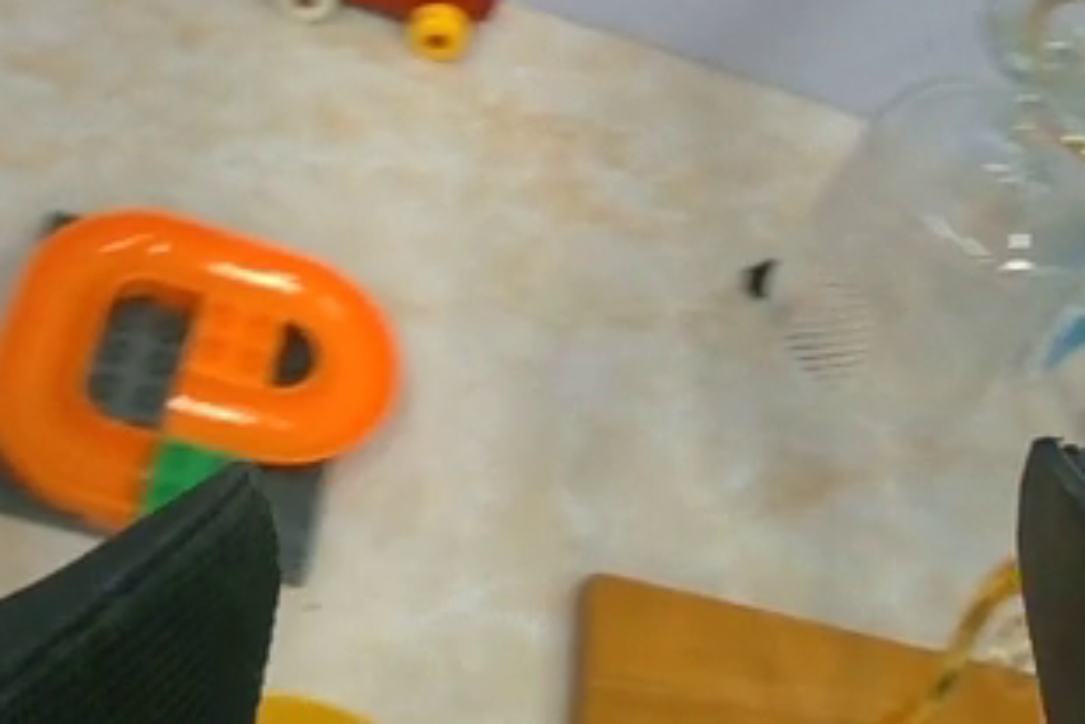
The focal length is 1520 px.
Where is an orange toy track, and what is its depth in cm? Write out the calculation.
Position in the image: (134, 253)
Opposite edges: (5, 327), (353, 443)
Size in the image = sqrt((353 - 5)^2 + (443 - 327)^2) = 367 px
Physical size: about 13.0 cm
Depth = focal length * physical size / size in the image = 1520 * 13.0 / 367 = 53.8 cm
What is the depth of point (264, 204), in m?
0.647
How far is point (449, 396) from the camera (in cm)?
63.3
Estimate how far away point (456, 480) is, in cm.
61.3
